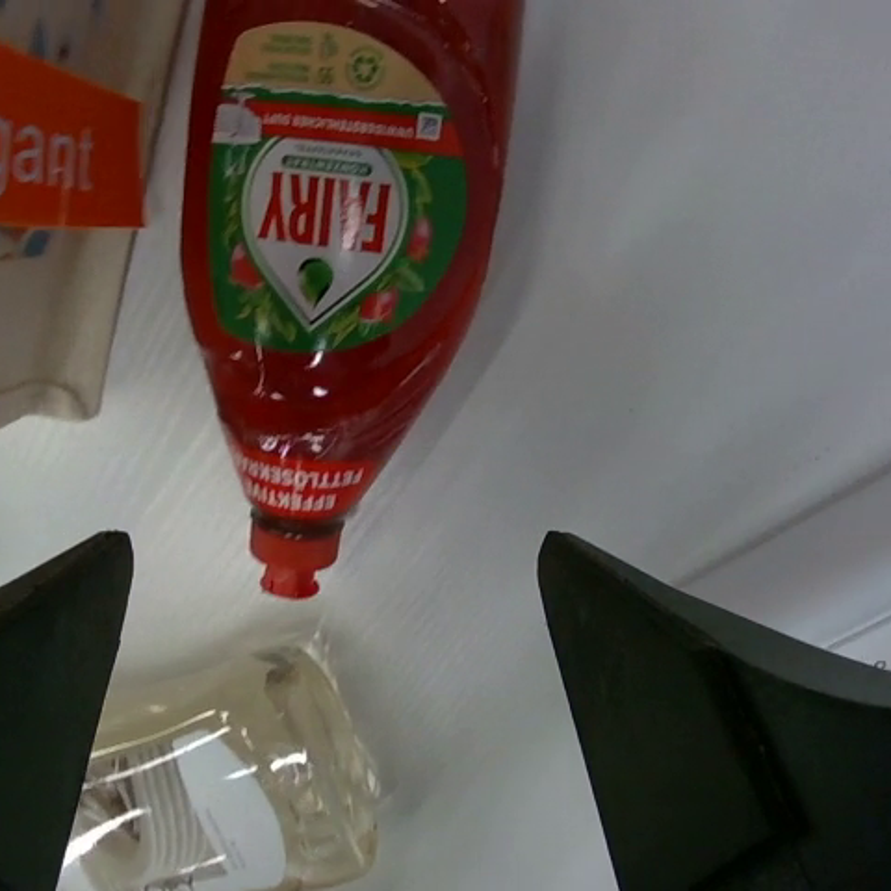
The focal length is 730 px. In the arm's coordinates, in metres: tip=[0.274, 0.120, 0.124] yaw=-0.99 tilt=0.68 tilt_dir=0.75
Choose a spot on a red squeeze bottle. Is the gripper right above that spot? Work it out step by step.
Red squeeze bottle: pixel (351, 138)
Going straight down, the gripper lands at: (365, 471)
Offset right in the image ≈ -0.002 m
Offset up in the image ≈ 0.091 m
Image right, in the arm's axes = (cos(yaw), sin(yaw)) = (cos(-0.99), sin(-0.99)) = (0.549, -0.836)
Image up, in the arm's axes = (-sin(yaw), cos(yaw)) = (0.836, 0.549)
Move = offset right · image right + offset up · image up = -0.002 · (0.549, -0.836) + 0.091 · (0.836, 0.549) = (0.075, 0.052) m
New position = tip + move = (0.274, 0.120) + (0.075, 0.052) = (0.349, 0.172) m
Length of the move = √(0.075² + 0.052²) = 0.091 m
Lined up (within 0.02 m)? 0.091 ≥ 0.02, so no
